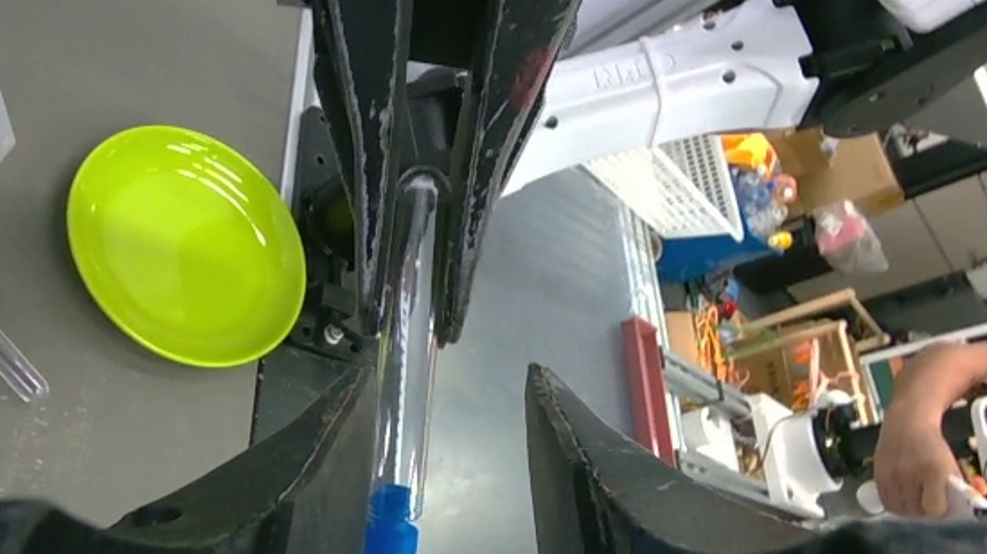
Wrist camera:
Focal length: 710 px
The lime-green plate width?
It measures about 14.9 cm.
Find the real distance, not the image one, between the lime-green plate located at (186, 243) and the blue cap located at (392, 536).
About 31.9 cm, straight-line.
